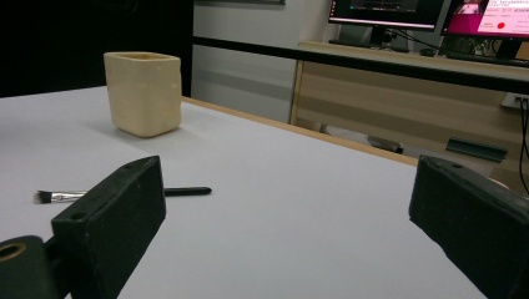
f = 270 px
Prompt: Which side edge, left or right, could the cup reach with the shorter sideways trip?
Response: left

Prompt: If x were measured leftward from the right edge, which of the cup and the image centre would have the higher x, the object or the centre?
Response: the object

